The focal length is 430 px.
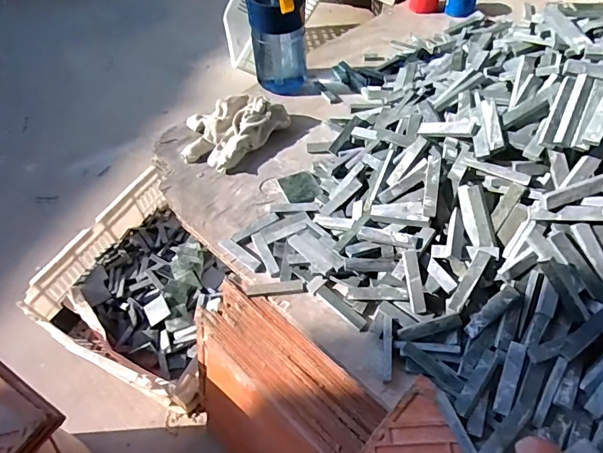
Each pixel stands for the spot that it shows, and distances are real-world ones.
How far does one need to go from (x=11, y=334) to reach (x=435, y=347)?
77.0 centimetres

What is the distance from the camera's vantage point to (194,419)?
0.830 meters

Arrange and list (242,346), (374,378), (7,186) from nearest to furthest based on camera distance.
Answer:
(374,378), (242,346), (7,186)

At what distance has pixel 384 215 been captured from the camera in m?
0.455

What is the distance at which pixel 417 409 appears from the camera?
399 mm

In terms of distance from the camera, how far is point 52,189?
119.9cm

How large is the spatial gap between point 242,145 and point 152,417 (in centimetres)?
59.5

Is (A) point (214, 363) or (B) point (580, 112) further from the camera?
(A) point (214, 363)

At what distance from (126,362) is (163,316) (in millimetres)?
107

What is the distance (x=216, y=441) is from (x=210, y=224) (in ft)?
1.592

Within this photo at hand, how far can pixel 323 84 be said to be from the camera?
2.262ft

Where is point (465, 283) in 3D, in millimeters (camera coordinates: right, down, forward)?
(157, 54, 413)

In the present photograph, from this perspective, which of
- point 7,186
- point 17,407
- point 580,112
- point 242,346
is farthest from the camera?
point 7,186

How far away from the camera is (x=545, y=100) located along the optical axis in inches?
15.62

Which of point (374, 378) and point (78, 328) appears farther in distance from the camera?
point (78, 328)

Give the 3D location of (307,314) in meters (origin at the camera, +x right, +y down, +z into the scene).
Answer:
(0.007, 0.095, 0.464)

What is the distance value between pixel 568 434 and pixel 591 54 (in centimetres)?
32.6

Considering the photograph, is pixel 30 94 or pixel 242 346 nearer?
pixel 242 346

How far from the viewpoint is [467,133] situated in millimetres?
417

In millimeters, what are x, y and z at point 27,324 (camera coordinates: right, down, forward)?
(-492, 177, 778)

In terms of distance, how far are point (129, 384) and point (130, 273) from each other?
8.55 inches

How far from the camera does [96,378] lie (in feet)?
2.735

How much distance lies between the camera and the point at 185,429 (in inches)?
32.39
